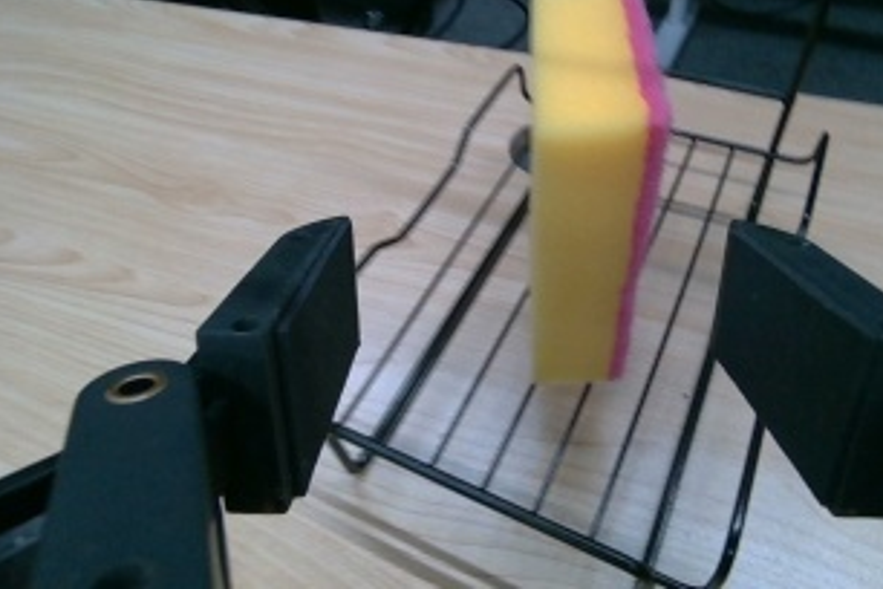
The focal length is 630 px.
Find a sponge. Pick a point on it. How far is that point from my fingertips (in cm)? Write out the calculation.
Where the fingertips would meet: pixel (536, 278), depth ≈ 11.2 cm
Sponge: pixel (601, 131), depth ≈ 13.6 cm
Ahead = object depth − fingertip depth = 13.6 − 11.2 = 2.4 cm
Right of the fingertips ≈ 1.6 cm
Down from the fingertips ≈ -3.1 cm
Straight-line distance = √(ahead² + right² + down²) = √(2.4² + 1.6² + (-3.1)²) = 4.2 cm
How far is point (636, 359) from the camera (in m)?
0.26
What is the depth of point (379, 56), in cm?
42.4
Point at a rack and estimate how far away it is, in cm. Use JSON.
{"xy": [575, 457], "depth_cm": 23.1}
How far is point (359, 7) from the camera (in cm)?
156.5
